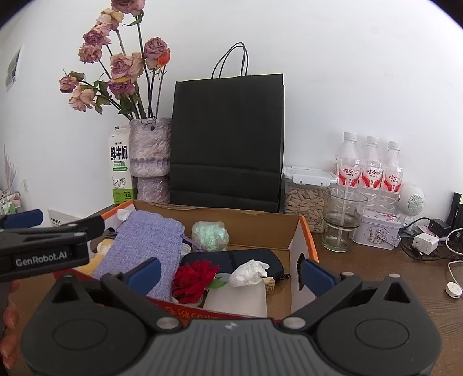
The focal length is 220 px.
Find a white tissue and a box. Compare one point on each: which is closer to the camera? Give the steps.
White tissue: at (248, 274), depth ~ 21.7 cm
Box: at (373, 221), depth ~ 37.4 cm
Comparison: 21.7 < 37.4
Closer: white tissue
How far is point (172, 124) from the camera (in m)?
0.46
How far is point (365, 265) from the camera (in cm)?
32.3
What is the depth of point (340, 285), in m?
0.08
